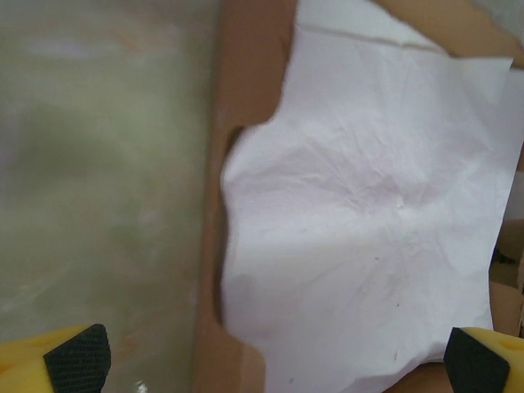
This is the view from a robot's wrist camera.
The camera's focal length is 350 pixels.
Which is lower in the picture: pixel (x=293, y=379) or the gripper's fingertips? Pixel (x=293, y=379)
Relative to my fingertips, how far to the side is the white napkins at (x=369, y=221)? Right by 0.047 m
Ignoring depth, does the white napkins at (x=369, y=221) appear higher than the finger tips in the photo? Yes
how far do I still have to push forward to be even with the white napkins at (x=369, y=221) ~0.085 m
